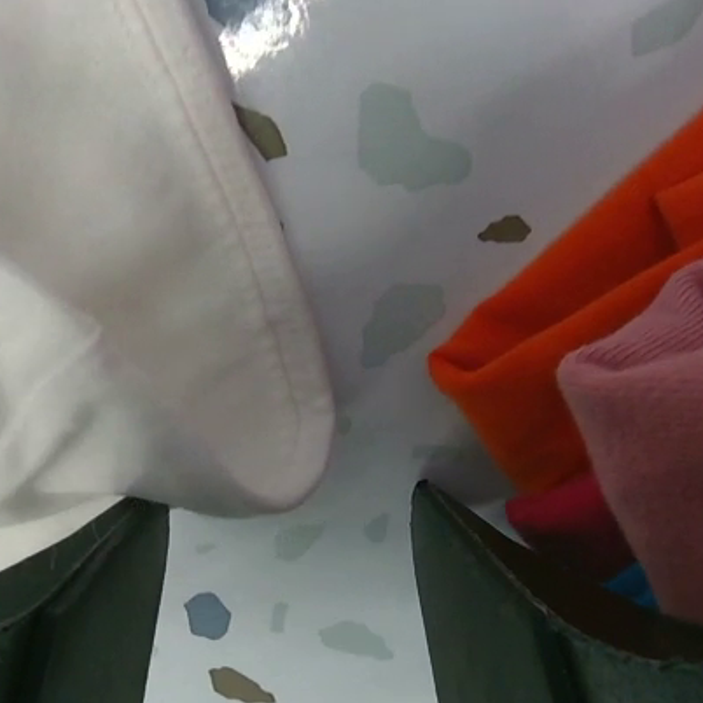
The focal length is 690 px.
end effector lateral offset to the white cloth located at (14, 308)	0.049 metres to the left
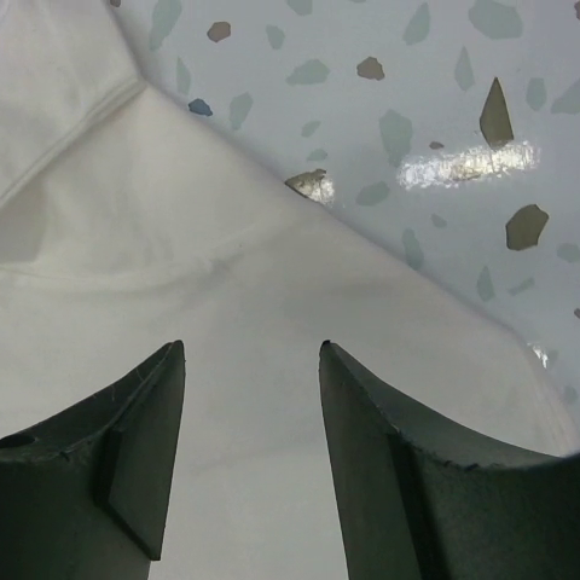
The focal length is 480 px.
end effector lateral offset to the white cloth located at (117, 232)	0.065 metres to the left
